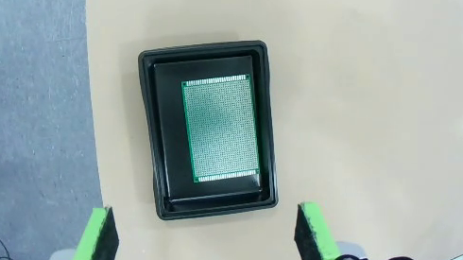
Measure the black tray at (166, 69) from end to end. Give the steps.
Real span ≈ 19.0 cm
Edges: (201, 45), (220, 214)
Span in the image = √((220 - 201)² + (214 - 45)²) = 170 px
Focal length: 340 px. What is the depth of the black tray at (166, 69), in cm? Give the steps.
Depth = focal length · real span / span in the image = 340 · 19.0 / 170 = 38.0 cm
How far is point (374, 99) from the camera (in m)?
0.411
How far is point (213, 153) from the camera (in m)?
0.396
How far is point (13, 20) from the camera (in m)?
1.197
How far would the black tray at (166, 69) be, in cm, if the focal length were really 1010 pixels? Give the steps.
Depth = focal length · real span / span in the image = 1010 · 19.0 / 170 = 112.9 cm
